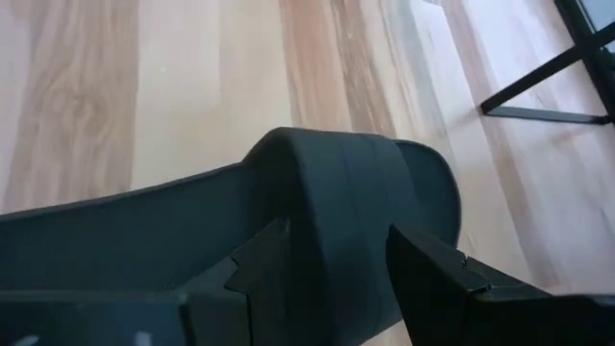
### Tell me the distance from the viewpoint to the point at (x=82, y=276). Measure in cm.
12.4 centimetres

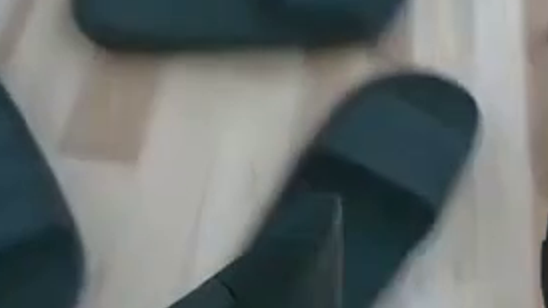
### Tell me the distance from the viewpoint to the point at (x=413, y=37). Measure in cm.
48.4 centimetres

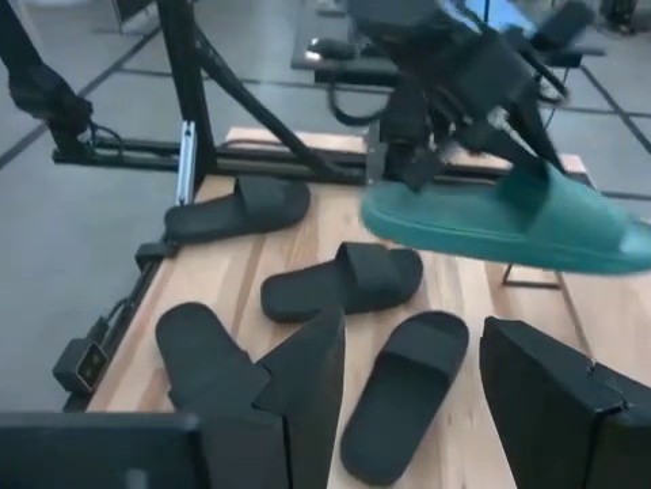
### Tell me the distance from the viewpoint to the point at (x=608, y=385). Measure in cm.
6.3 centimetres

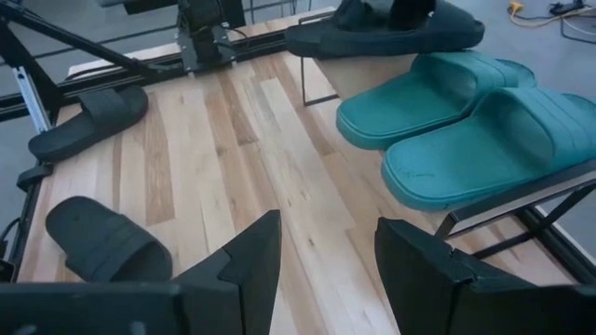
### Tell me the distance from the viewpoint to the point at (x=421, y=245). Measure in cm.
7.7 centimetres

